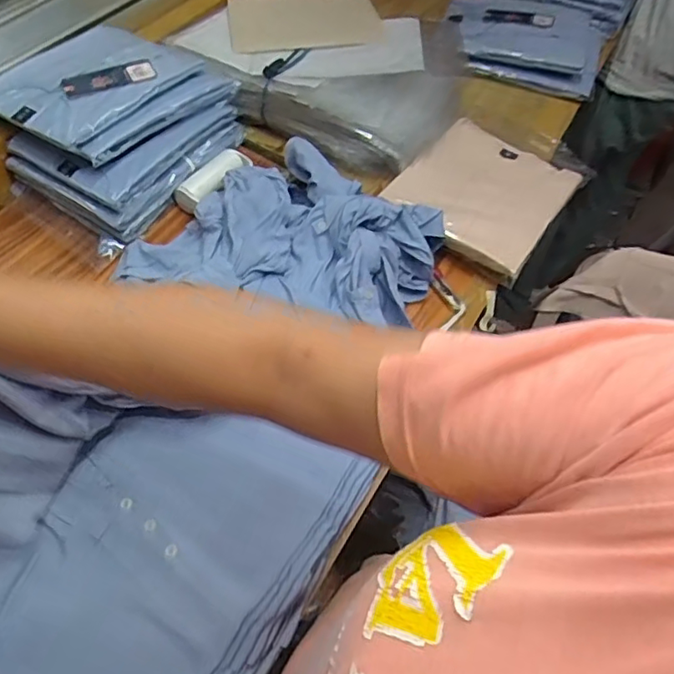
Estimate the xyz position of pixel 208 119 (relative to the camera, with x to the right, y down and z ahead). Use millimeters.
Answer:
(-178, -300, 771)

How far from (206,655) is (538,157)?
0.821 meters

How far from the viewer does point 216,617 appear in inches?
19.67

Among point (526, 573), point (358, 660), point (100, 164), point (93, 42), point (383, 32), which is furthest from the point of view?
point (383, 32)

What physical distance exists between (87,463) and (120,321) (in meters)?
0.305

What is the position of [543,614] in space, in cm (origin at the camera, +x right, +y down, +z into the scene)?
(7.2, 9.8, 22.2)

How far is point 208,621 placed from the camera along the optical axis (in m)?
0.499

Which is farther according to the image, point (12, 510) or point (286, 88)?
point (286, 88)

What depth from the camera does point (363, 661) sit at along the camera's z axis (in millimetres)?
269

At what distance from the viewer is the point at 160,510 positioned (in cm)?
53.7

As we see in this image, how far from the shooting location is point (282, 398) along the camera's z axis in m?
0.330

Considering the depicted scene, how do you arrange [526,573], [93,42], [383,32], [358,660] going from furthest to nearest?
[383,32] → [93,42] → [358,660] → [526,573]

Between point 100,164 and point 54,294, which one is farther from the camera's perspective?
point 100,164

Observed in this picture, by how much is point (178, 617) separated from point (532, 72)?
3.490ft

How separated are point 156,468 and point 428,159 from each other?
1.903 feet

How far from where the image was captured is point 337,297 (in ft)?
2.262

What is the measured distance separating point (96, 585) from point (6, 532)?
0.090 meters

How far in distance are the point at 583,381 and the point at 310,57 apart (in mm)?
797

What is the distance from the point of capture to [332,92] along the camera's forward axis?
2.815 ft

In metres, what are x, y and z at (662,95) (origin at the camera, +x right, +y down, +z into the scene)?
(0.703, -0.529, 1.320)

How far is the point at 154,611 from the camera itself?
0.499 meters

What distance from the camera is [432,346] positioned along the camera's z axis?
0.289 m

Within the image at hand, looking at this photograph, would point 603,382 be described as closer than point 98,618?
Yes
